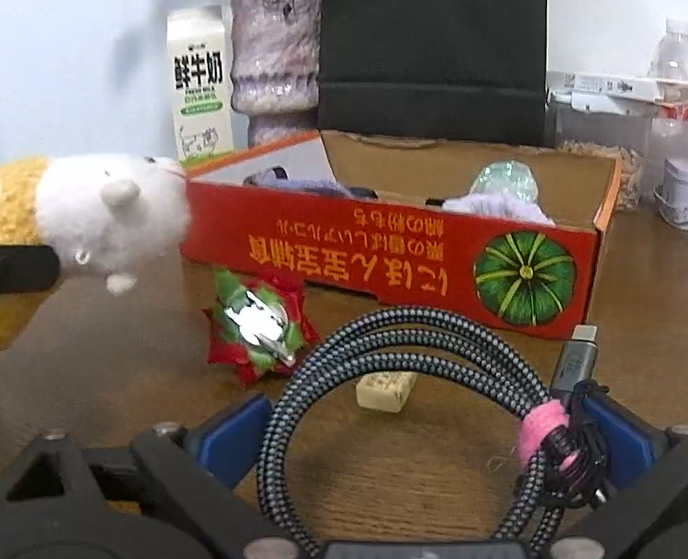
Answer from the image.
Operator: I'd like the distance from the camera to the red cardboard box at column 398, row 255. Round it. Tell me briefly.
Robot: Roughly 32 centimeters from the viewpoint.
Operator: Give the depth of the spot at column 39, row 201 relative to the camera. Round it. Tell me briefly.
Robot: I'd estimate 19 centimeters.
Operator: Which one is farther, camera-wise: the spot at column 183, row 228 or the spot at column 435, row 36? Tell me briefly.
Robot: That's the spot at column 435, row 36.
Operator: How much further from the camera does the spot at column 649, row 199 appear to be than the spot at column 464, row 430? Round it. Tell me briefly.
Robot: Looks like 29 centimeters.
